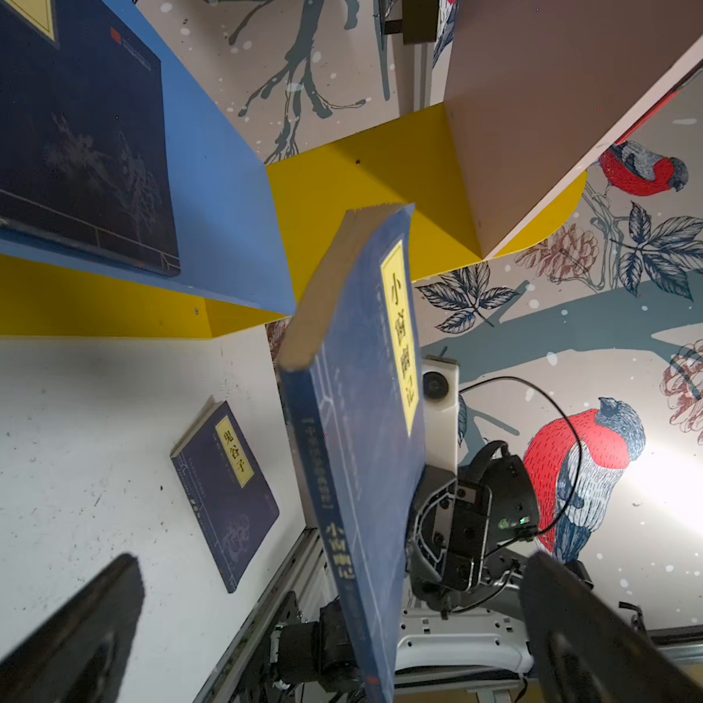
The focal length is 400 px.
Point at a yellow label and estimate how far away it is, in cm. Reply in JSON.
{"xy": [224, 428], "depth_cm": 53.7}
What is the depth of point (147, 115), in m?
0.238
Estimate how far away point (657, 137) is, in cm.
74.4
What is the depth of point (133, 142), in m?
0.223
